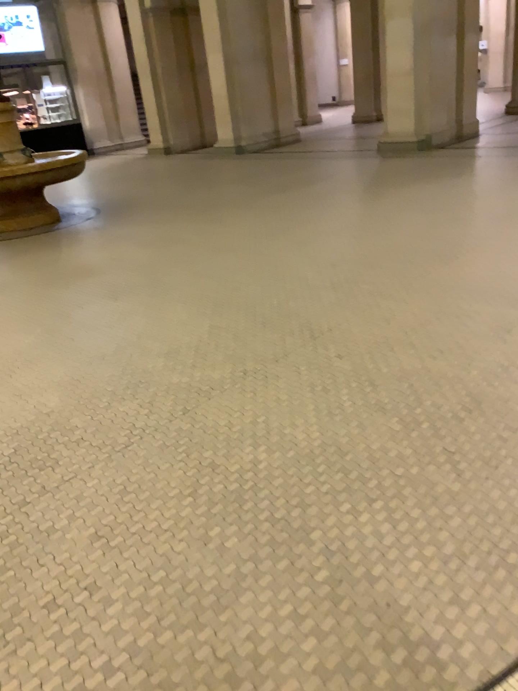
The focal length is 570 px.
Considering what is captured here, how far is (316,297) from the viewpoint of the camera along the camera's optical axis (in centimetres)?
382

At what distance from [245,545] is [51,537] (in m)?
0.69

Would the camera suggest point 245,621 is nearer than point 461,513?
Yes

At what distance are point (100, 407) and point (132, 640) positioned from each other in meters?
1.37

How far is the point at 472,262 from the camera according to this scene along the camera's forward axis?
4102 mm

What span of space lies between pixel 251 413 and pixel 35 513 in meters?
0.97

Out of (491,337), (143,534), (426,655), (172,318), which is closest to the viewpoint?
(426,655)

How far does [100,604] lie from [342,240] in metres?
3.86

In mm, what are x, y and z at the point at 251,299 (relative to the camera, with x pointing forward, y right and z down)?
(3920, -47, -264)

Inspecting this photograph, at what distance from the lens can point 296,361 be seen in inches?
117

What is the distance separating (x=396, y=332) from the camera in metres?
3.16

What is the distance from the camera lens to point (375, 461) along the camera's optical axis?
84.4 inches

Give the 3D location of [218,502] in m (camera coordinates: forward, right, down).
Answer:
(2.03, -0.14, 0.59)

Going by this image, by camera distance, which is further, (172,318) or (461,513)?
(172,318)

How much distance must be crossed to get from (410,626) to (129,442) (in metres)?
1.39

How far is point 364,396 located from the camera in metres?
2.57

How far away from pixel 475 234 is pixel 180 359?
2848mm

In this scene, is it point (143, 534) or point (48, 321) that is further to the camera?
point (48, 321)

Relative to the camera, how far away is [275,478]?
2.12 meters

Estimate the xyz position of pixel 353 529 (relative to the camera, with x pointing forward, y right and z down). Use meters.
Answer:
(1.84, 0.31, 0.62)

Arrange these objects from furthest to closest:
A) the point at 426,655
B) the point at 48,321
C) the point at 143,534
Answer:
1. the point at 48,321
2. the point at 143,534
3. the point at 426,655

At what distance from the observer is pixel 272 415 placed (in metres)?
2.52

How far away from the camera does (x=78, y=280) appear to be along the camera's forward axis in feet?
15.8
